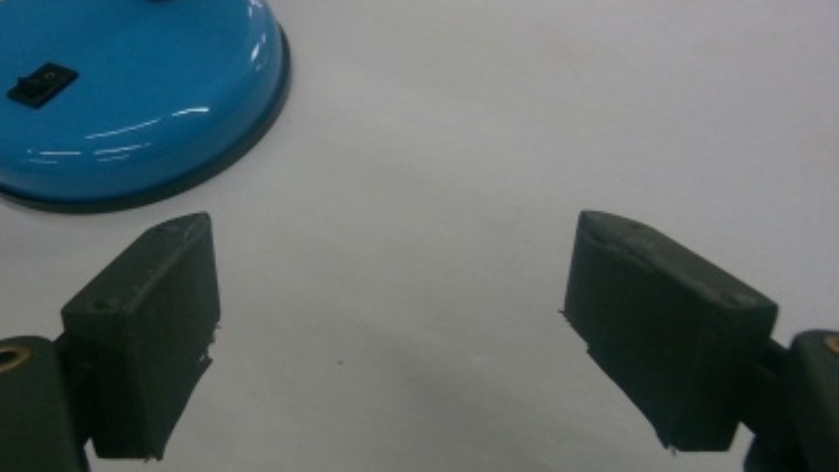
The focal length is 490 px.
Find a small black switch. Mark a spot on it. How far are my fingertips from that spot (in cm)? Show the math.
Where the fingertips would meet: pixel (396, 275), depth ≈ 11.2 cm
Small black switch: pixel (44, 82), depth ≈ 18.1 cm
Forward = object depth − fingertip depth = 18.1 − 11.2 = 6.9 cm
Right of the fingertips ≈ -12.5 cm
Down from the fingertips ≈ -6.7 cm
Distance = √(forward² + right² + down²) = √(6.9² + (-12.5)² + (-6.7)²) = 15.8 cm
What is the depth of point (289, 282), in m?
0.16
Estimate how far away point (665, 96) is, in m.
0.20
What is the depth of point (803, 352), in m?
0.06
